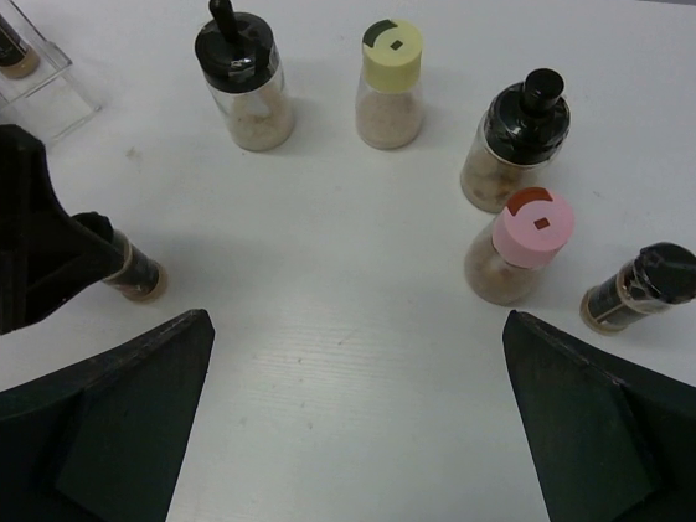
The range from the camera to the spot at pixel (182, 14) is 52.2 centimeters.
The depth at the round black-capped bottle located at (240, 75) is 36.5 centimeters.
Between the spot at pixel (553, 341) and the spot at pixel (99, 174), the one closer to the camera is the spot at pixel (553, 341).
Measured from the camera, the spot at pixel (235, 51) is 36.3 centimeters away.
